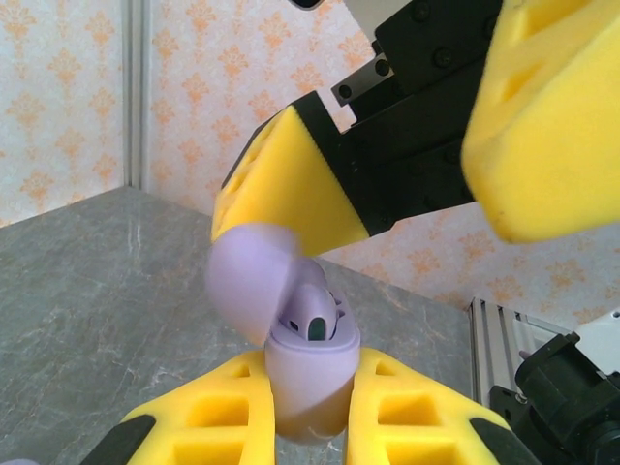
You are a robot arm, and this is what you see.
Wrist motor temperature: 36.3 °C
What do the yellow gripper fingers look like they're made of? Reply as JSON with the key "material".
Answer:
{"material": "plastic or rubber"}
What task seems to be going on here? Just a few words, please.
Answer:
Opening or closing an earbud case
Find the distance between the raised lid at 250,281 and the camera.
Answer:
~3.0 in
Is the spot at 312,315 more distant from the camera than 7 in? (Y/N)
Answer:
N
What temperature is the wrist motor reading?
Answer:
The wrist motor is reading 36.3 °C.
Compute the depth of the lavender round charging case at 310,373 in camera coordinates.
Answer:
~2.8 in
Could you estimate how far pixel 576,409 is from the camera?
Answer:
~12.1 in
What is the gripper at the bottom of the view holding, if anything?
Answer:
It is holding a small lavender case between its yellow fingers.
